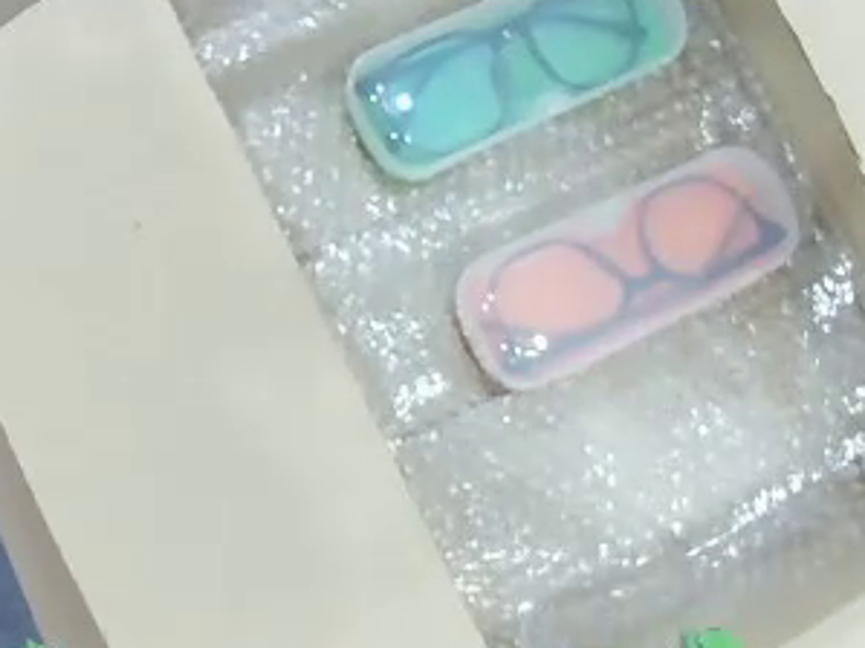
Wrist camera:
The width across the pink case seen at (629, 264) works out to 6cm.
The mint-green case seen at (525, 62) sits 46cm from the camera.
